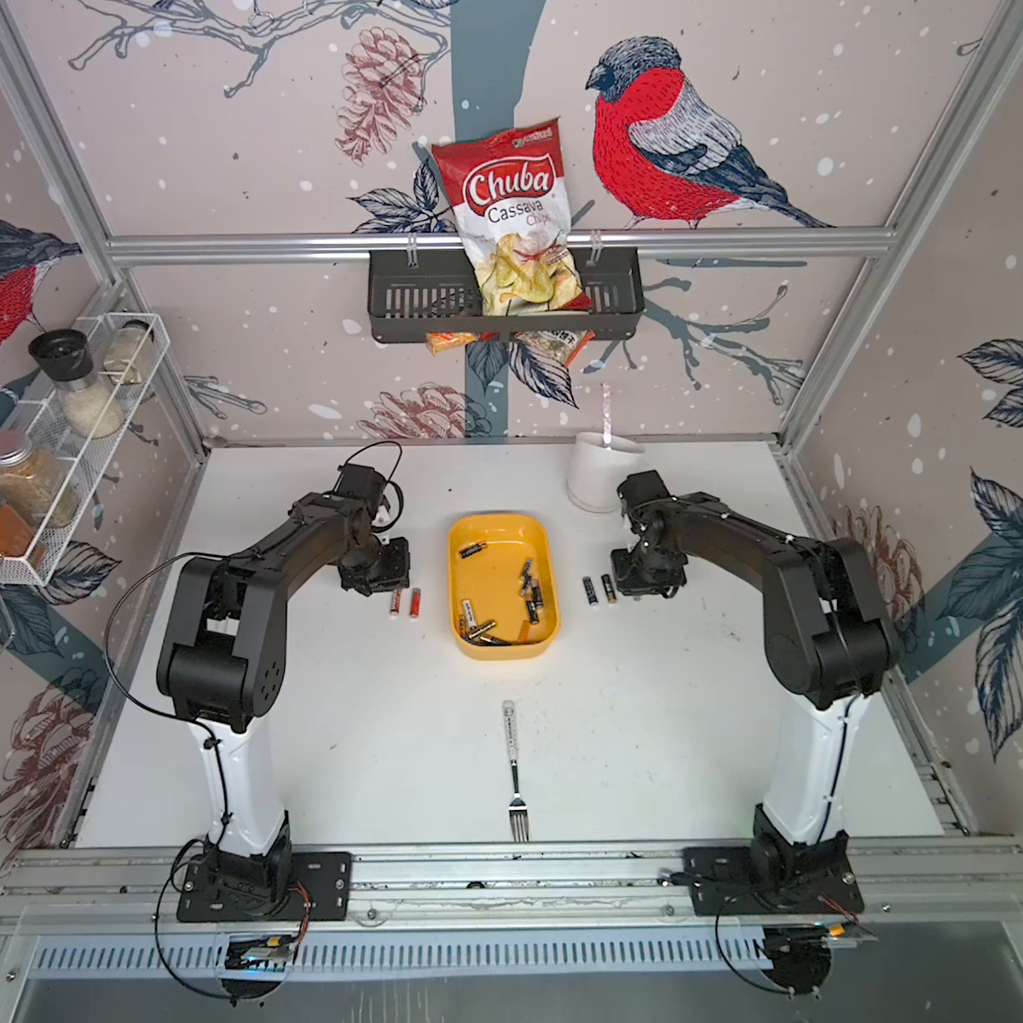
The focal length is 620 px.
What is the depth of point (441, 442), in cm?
127.2
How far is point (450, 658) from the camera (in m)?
0.939
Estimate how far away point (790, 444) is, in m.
1.262
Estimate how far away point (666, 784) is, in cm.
82.9
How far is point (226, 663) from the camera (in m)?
0.527
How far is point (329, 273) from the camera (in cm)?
102.1
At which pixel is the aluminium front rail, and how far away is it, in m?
(996, 872), 0.764 m
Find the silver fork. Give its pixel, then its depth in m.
(518, 814), 0.802 m
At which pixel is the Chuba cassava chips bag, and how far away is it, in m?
(507, 191), 0.836 m
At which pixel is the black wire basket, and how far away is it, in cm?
(410, 299), 96.0 cm
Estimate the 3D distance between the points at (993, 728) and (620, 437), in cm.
64.8
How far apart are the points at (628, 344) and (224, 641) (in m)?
0.887
